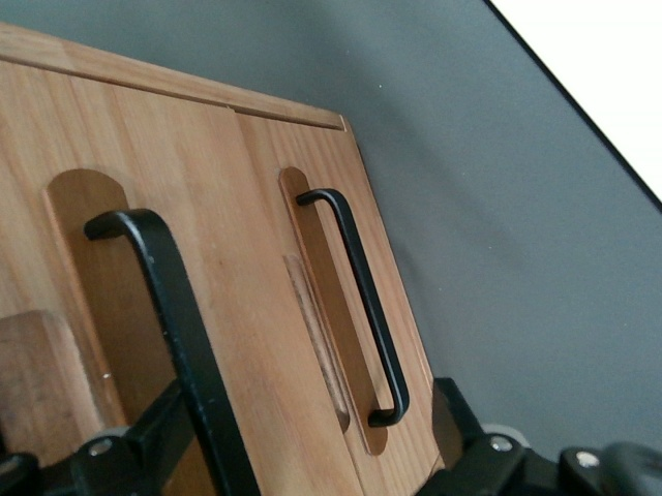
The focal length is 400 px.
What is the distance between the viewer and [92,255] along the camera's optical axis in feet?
0.46

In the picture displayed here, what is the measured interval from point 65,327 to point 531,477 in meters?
0.14

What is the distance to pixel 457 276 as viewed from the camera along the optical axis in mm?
361

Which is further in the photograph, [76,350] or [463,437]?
[76,350]

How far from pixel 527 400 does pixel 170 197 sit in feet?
1.11

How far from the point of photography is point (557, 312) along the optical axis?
1.068 ft

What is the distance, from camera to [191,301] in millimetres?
128

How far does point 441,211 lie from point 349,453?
214mm

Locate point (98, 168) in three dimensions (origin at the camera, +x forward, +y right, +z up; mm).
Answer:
(153, -92, 31)

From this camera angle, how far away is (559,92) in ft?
0.97

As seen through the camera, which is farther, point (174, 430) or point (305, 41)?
point (305, 41)

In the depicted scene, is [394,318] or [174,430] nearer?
[174,430]

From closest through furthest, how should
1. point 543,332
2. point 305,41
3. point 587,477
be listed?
point 587,477
point 543,332
point 305,41

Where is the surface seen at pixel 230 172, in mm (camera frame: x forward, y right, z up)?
(216, -57, 42)

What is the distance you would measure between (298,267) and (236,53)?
303 millimetres

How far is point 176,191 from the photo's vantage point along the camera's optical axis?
0.18 m

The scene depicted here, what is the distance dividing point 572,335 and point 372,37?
30.9cm

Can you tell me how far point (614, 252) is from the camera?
0.978ft

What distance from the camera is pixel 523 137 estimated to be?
31.4cm

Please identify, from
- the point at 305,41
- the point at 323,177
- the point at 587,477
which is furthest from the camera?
the point at 305,41

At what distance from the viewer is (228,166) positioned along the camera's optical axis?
0.22 meters

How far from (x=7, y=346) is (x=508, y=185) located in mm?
327

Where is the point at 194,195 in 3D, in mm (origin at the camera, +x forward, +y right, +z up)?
(191, -67, 25)
